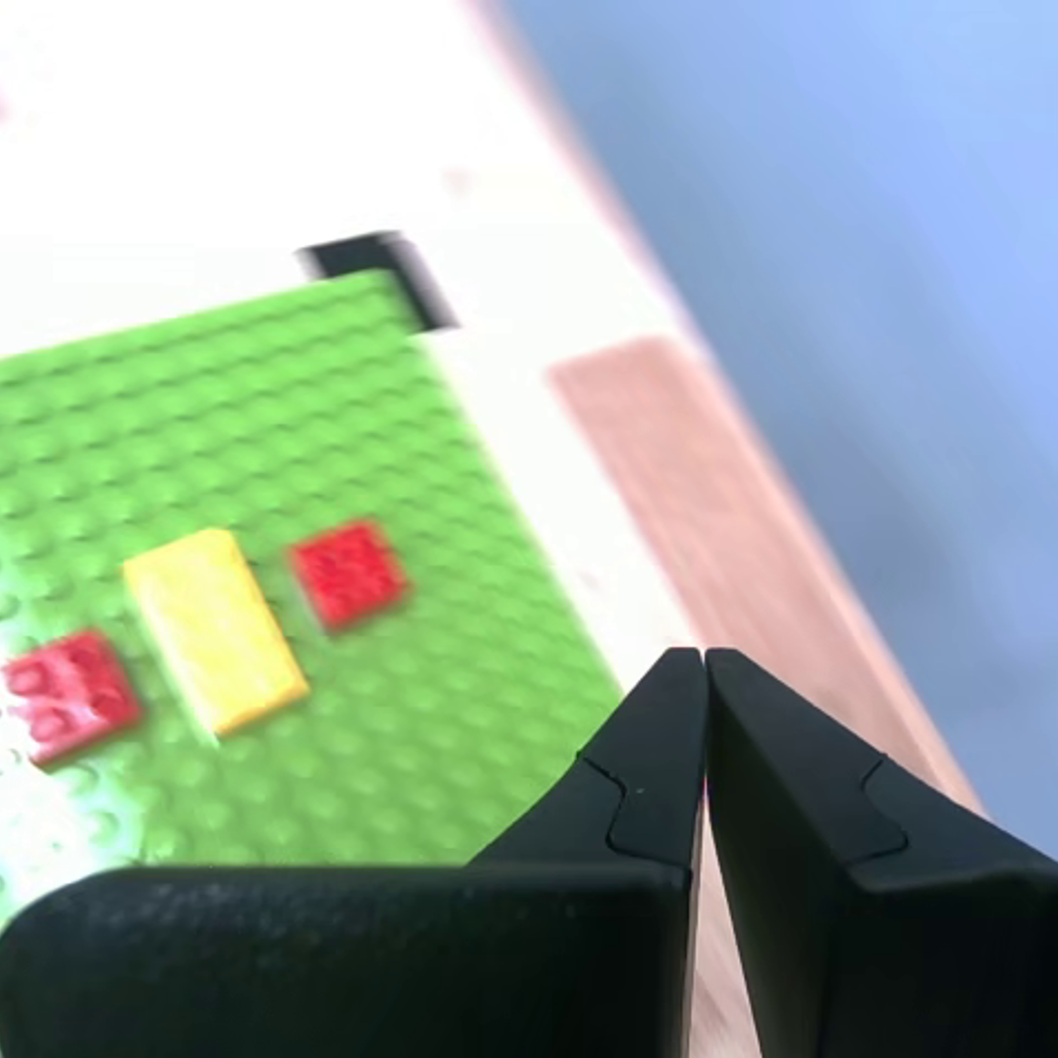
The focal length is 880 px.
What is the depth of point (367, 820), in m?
0.314
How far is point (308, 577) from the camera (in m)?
0.320
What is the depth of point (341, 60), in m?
0.437
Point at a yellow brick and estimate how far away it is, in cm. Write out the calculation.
Location: (193, 586)
Endpoints: (172, 544), (258, 716)
Apparent span = √((258 - 172)² + (716 - 544)²) = 192 px
Physical span ≈ 6.7 cm
Depth = focal length × physical span / apparent span = 880 × 6.7 / 192 = 30.7 cm
